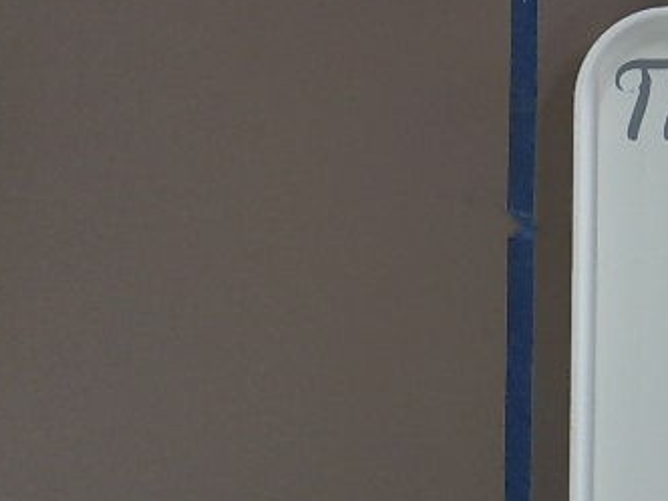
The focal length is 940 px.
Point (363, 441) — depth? 36.0 centimetres
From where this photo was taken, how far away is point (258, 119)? 35.3 centimetres
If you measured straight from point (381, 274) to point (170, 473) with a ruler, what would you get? 10.9 centimetres
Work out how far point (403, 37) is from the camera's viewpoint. 34.6 centimetres
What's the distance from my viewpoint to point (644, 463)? 35.1 centimetres
